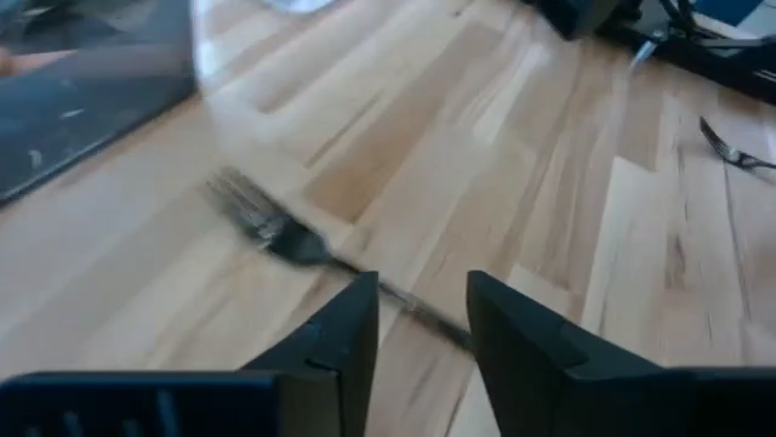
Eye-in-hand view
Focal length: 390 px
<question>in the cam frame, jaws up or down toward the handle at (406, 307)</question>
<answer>down</answer>
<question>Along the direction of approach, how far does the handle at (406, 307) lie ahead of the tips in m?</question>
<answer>about 0.075 meters</answer>
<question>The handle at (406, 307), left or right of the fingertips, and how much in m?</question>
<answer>0.002 meters to the left</answer>
